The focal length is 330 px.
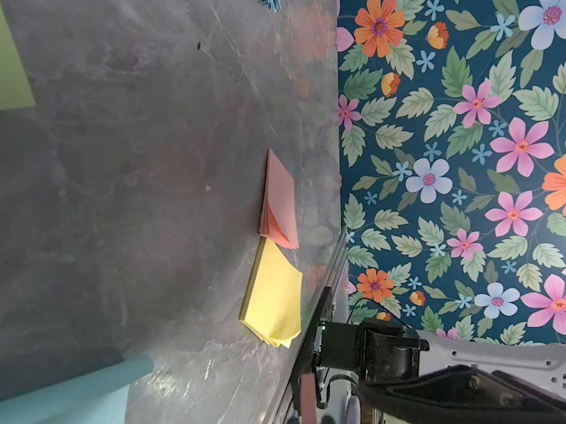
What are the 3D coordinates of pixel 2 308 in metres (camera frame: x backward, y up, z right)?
(-0.112, -0.029, -0.087)

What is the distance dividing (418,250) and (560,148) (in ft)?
1.055

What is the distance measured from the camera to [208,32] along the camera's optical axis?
0.218m

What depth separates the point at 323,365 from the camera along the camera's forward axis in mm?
457

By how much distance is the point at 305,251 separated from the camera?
436mm

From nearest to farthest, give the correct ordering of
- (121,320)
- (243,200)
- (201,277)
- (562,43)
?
(121,320)
(201,277)
(243,200)
(562,43)

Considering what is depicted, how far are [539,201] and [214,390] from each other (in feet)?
2.279

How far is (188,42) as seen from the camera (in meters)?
0.200

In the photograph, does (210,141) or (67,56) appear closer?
(67,56)

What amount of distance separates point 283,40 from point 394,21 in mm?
365

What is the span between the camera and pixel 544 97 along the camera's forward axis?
561 mm

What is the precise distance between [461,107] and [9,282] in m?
0.686

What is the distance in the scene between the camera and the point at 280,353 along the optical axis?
13.97 inches

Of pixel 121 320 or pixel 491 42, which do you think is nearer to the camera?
pixel 121 320

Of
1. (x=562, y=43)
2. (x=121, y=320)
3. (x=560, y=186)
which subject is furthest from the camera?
(x=560, y=186)

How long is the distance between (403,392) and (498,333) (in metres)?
0.805

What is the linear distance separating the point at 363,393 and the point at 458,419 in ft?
0.115

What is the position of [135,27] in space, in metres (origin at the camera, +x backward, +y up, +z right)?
(-0.164, 0.076, -0.064)

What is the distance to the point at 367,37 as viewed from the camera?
2.053 feet

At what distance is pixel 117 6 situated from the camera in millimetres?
155

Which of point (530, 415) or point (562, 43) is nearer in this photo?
point (530, 415)

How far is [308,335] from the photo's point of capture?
45.3 cm

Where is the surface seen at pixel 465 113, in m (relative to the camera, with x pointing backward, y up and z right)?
(-0.614, 0.172, 0.348)
